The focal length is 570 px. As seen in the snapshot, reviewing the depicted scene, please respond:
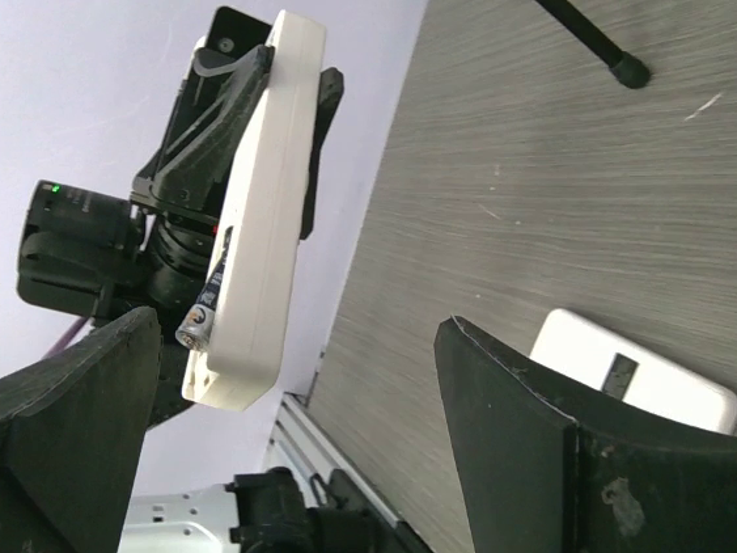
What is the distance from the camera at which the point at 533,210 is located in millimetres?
483

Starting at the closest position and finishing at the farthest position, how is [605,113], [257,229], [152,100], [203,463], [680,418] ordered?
[257,229] < [680,418] < [605,113] < [152,100] < [203,463]

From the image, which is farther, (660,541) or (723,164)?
(723,164)

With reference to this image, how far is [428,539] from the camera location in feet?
1.630

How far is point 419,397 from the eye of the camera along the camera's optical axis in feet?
1.826

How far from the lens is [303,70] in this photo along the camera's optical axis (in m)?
0.197

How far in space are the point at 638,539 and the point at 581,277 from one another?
0.381 metres

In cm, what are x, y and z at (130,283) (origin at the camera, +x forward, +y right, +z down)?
(32.4, -14.2, 0.4)

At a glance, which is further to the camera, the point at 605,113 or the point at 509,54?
the point at 509,54

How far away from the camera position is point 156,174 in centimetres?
23.1

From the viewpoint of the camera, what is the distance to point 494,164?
543mm

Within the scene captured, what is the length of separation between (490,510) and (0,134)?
71.5cm

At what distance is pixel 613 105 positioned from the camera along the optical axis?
438 mm

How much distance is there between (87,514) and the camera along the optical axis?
9.8 centimetres

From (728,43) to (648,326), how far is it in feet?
0.597

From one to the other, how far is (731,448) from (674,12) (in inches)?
16.98

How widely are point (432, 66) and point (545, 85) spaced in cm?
21.5

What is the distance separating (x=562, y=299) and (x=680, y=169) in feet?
0.382

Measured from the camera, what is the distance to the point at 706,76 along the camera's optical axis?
1.238 ft

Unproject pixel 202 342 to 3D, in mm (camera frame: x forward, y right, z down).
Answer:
(149, -45, 18)

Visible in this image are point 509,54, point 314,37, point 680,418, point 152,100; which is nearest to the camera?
point 314,37

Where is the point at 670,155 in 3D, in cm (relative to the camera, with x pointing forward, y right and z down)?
(38.6, 19.5, -7.9)

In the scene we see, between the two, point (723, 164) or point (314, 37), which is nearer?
point (314, 37)
